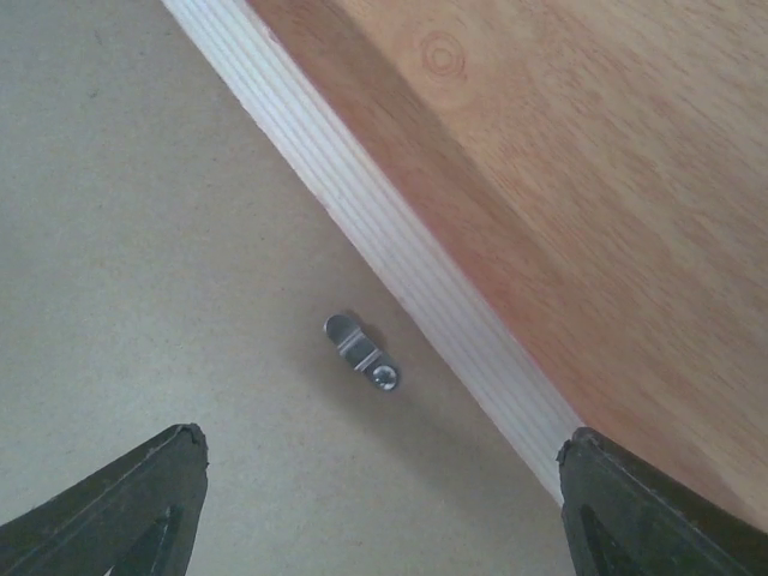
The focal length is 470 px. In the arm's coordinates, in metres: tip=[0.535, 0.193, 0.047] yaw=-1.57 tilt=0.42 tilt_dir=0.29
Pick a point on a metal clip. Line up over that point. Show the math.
Metal clip: pixel (345, 333)
Where the gripper would land: (399, 405)
Gap right in the image ≈ -0.014 m
Gap up in the image ≈ 0.019 m
Image right, in the arm's axes = (cos(yaw), sin(yaw)) = (cos(-1.57), sin(-1.57)) = (0.001, -1.000)
Image up, in the arm's axes = (-sin(yaw), cos(yaw)) = (1.000, 0.001)
Move = gap right × image right + gap up × image up = -0.014 × (0.001, -1.000) + 0.019 × (1.000, 0.001) = (0.019, 0.014) m
Goal = tip + move = (0.535, 0.193) + (0.019, 0.014) = (0.554, 0.207) m
Distance to move = √(0.019² + 0.014²) = 0.024 m
Already lined up (within 0.02 m)? 0.024 ≥ 0.02, so no
